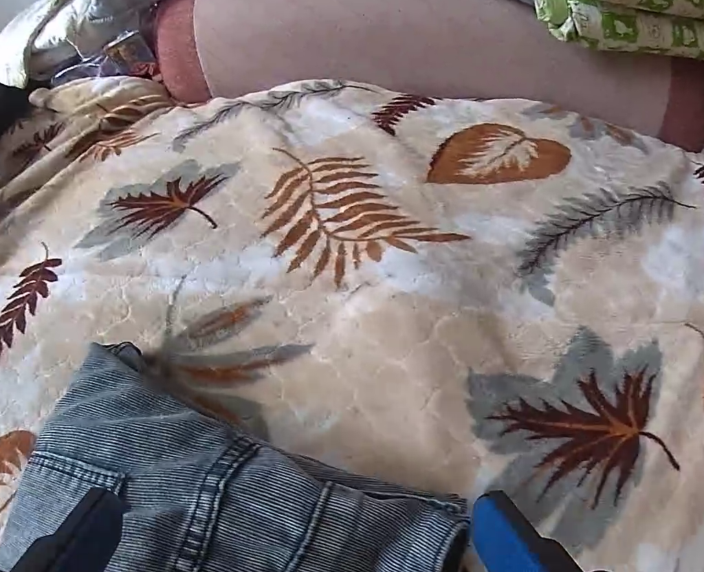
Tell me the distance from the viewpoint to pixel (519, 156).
About 38 centimetres from the camera.
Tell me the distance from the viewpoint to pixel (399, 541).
About 15 centimetres from the camera.
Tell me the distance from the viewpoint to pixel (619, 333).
About 24 centimetres from the camera.
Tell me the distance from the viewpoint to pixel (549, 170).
About 36 centimetres from the camera.
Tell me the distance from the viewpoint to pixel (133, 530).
About 14 centimetres from the camera.
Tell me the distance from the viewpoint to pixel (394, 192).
About 33 centimetres from the camera.
